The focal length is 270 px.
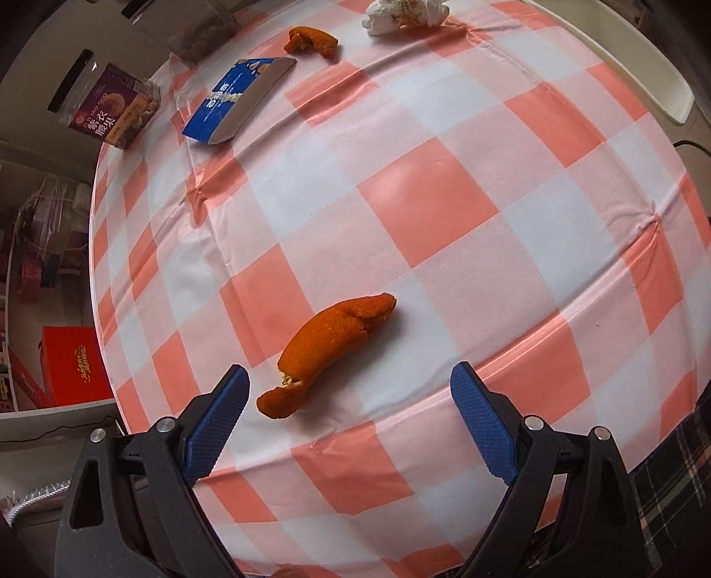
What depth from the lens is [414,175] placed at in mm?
134

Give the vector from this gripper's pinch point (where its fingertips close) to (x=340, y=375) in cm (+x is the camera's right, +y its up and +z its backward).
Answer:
(-0.5, -0.7, -0.7)

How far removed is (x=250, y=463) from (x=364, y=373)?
10.8 centimetres

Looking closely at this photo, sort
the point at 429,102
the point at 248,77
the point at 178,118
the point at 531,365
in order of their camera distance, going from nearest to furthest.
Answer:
the point at 531,365, the point at 429,102, the point at 248,77, the point at 178,118

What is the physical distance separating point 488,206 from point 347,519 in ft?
0.653

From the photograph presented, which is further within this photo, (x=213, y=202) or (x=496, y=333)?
(x=213, y=202)

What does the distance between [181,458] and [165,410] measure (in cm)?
18.4

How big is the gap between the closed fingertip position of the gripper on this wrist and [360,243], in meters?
0.062

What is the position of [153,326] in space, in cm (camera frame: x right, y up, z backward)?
(-17.1, -2.7, -19.3)

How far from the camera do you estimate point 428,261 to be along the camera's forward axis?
12.9cm

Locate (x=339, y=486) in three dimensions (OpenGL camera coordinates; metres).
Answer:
(-0.006, -0.112, -0.132)

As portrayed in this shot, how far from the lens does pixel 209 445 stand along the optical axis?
71 millimetres

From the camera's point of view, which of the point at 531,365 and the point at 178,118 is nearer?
the point at 531,365

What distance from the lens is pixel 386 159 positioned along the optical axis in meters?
0.139

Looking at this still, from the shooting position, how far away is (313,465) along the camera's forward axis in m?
0.137

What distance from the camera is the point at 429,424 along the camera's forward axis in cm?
12.1

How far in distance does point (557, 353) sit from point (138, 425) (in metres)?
0.362

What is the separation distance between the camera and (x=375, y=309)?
0.121 metres

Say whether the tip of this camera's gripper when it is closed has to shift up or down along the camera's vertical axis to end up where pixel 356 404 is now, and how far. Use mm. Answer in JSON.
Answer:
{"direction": "down", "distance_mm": 22}

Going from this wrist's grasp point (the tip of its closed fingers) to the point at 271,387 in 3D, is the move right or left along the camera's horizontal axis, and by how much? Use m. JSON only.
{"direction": "left", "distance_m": 0.046}

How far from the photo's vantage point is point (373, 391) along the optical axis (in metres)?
0.132

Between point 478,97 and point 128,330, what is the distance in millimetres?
355

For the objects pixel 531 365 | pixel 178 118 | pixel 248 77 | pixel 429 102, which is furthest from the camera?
pixel 178 118

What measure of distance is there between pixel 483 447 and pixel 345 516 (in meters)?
0.112

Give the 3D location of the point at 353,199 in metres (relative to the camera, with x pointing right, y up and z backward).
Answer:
(0.002, 0.052, -0.144)

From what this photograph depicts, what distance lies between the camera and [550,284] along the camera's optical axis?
108mm

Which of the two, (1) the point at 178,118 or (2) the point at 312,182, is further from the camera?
(1) the point at 178,118
